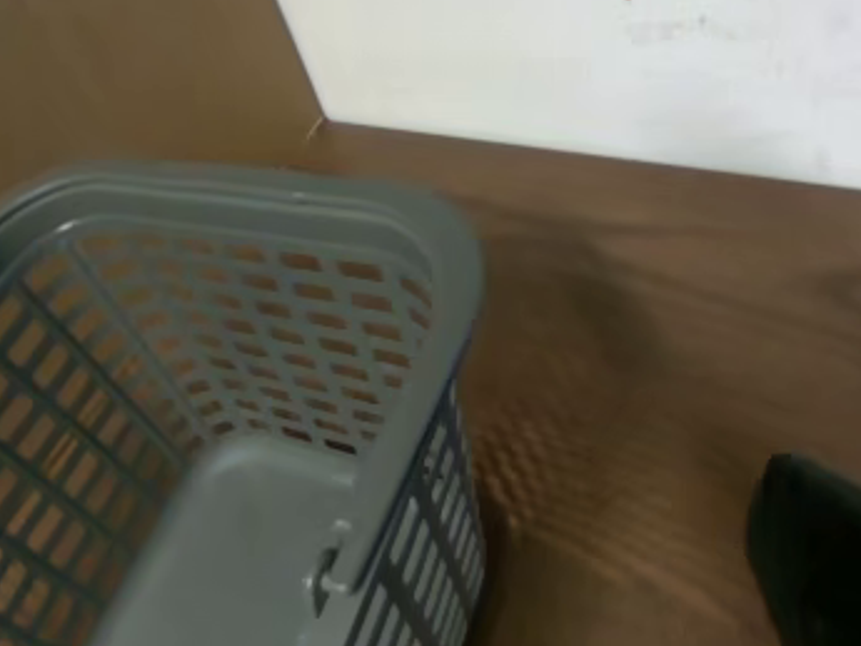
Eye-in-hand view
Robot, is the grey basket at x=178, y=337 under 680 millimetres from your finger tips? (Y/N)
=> Y
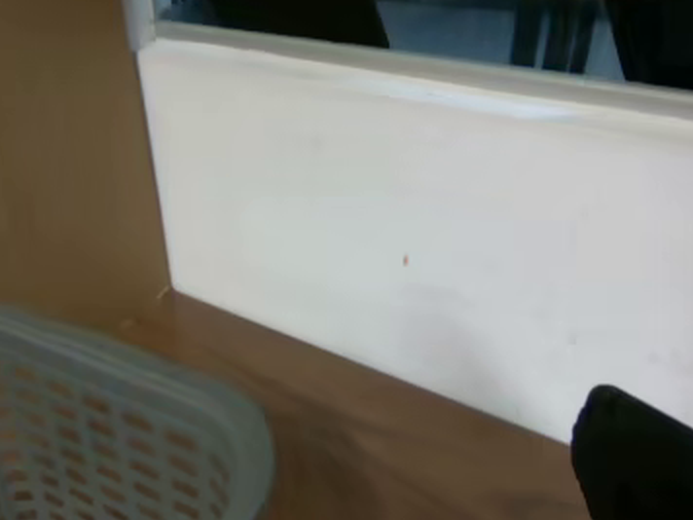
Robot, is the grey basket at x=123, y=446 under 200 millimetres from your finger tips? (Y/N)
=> N
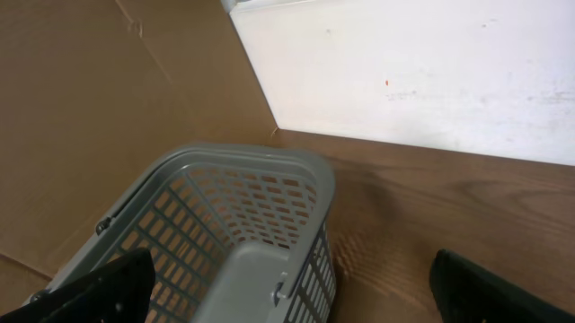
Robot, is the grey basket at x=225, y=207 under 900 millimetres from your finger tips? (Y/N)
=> Y
